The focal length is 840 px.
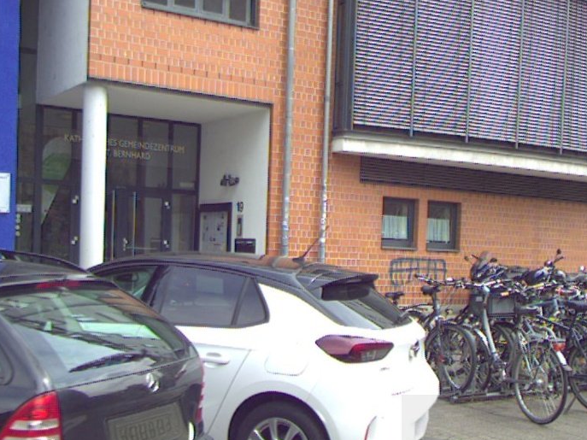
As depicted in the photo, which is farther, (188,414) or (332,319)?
(332,319)

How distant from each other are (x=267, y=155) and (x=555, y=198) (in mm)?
8305

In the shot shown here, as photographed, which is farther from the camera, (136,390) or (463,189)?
(463,189)

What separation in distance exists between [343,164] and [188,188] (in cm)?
392

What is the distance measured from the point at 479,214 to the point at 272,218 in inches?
221

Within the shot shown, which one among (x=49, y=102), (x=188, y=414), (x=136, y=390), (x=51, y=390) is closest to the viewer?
(x=51, y=390)

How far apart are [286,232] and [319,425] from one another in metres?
11.3

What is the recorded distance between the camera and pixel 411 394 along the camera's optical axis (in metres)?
5.37

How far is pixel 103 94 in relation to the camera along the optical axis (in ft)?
51.6

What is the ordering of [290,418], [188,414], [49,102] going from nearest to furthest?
1. [188,414]
2. [290,418]
3. [49,102]

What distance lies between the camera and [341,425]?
191 inches

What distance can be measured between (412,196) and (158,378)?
1438 cm

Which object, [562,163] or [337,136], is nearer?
[337,136]

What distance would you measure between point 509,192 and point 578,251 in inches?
113

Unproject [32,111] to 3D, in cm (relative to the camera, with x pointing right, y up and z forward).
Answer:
(-503, 200, 1603)

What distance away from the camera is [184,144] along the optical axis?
18708 mm

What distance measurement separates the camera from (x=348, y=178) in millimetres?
16969

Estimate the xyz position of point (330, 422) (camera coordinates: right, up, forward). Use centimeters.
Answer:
(21, -114, 488)

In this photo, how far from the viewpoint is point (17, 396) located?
10.2 ft

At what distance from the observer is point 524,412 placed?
7.54 meters

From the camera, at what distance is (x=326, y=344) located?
5.04 meters

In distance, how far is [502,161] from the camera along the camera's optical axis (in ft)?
61.3

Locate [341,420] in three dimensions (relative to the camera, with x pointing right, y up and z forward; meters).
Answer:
(0.27, -1.12, 4.86)
